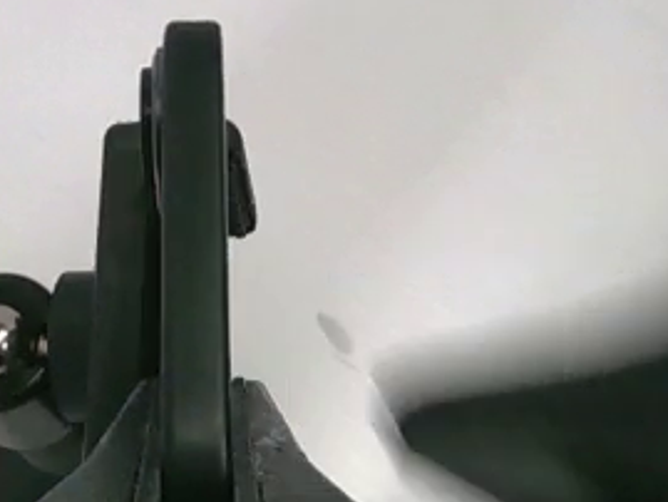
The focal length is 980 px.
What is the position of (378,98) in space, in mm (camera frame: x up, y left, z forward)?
(66, -18, 431)

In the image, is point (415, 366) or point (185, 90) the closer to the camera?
point (185, 90)

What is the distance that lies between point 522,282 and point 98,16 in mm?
215

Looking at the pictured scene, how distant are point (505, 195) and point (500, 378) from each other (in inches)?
10.30

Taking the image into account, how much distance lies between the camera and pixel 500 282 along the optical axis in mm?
399

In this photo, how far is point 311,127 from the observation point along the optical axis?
418 millimetres

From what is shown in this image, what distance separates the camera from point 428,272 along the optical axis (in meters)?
0.395

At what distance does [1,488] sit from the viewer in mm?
324

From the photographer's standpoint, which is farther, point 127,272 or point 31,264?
point 31,264

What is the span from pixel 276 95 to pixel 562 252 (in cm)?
13.5

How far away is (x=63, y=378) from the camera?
172 mm

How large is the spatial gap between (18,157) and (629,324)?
0.832ft

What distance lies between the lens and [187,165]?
12.5 cm

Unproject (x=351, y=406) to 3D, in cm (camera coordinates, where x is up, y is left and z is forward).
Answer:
(-5.8, -0.6, 36.3)

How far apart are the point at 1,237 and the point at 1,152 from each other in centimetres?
3.9

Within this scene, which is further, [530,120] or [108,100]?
[530,120]

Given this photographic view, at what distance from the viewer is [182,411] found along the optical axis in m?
0.110

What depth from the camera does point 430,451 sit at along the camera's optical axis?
0.163m

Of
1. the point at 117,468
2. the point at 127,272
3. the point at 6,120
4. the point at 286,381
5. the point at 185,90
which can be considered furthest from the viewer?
the point at 6,120

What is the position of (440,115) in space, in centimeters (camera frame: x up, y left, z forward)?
(5.8, -4.5, 43.2)

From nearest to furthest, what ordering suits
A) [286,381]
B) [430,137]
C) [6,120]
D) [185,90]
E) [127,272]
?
[185,90] → [127,272] → [286,381] → [6,120] → [430,137]

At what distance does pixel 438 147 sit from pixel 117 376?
29.9 cm

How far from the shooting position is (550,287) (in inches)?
15.81
